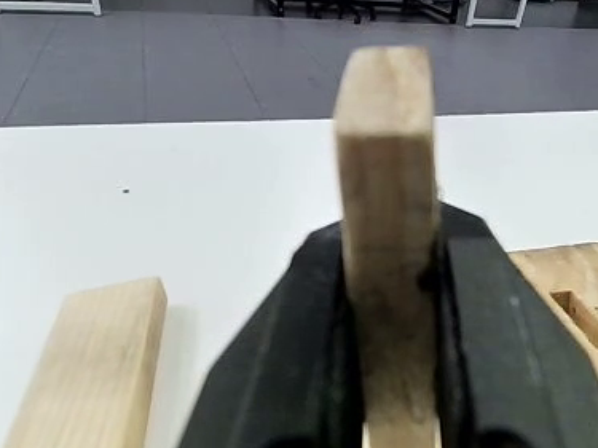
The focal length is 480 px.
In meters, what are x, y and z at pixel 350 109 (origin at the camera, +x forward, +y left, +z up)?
(0.066, -0.007, 0.016)

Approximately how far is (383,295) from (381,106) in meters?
0.03

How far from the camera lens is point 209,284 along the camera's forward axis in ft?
0.94

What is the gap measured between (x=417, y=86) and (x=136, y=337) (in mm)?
186

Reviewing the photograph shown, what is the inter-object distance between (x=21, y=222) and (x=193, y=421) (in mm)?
315

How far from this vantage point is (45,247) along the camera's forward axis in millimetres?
310

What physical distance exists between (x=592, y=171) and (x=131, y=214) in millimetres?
380

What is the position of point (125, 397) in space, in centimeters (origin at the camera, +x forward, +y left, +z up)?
(19.6, 6.5, -6.5)

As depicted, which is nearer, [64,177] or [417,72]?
[417,72]

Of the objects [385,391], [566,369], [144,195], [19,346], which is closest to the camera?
[566,369]

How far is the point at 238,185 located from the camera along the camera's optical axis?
14.65 inches

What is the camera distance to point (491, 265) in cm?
6.7

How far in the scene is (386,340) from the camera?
0.241 ft

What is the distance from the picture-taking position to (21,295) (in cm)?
27.9

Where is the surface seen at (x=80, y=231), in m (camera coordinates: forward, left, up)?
(0.323, 0.134, -0.004)

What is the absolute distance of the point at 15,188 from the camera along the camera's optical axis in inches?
13.88

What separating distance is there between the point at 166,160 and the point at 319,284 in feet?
1.13

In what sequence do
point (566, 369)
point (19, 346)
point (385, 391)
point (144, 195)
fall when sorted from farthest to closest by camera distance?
point (144, 195)
point (19, 346)
point (385, 391)
point (566, 369)

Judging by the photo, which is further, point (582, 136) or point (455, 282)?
point (582, 136)

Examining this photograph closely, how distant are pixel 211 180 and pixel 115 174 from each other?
67 millimetres

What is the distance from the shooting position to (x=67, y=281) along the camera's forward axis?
28.8 centimetres

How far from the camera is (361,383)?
0.08 m

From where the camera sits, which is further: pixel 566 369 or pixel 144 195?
pixel 144 195
